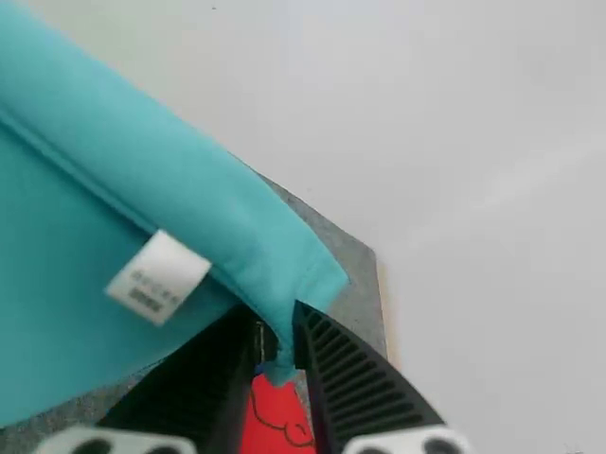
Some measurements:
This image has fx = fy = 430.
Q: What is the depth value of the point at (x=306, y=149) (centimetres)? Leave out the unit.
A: 54.8
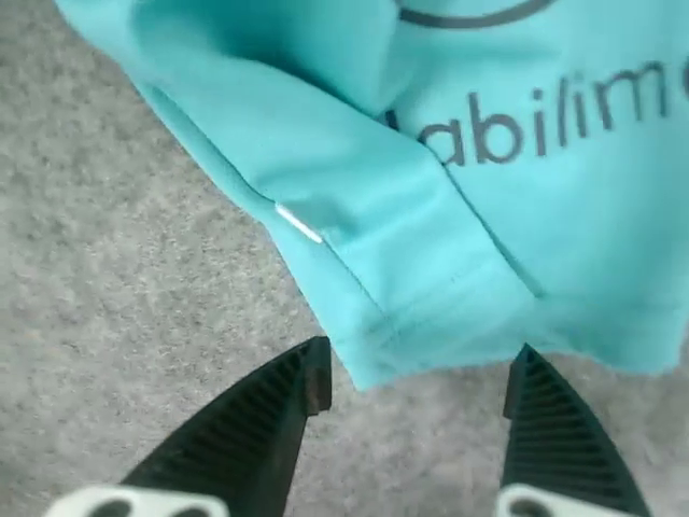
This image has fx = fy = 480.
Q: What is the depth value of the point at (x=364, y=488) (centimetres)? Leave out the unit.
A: 20.2
